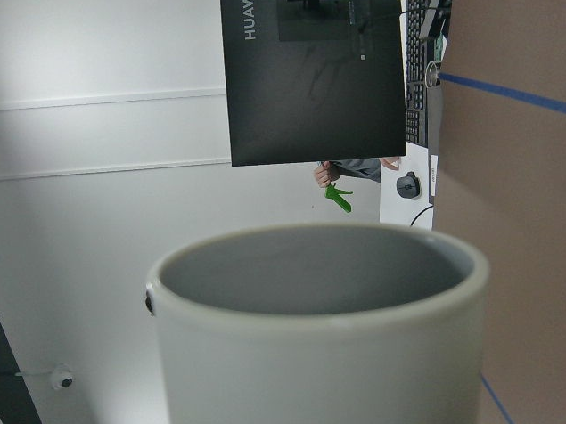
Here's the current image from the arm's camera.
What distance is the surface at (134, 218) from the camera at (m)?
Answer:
2.7
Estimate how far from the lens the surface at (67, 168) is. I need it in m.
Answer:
2.6
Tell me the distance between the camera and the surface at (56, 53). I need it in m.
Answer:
2.3
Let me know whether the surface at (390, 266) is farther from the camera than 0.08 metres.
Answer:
yep
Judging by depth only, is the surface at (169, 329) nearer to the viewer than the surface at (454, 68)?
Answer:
yep
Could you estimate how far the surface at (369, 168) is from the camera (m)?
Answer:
1.6
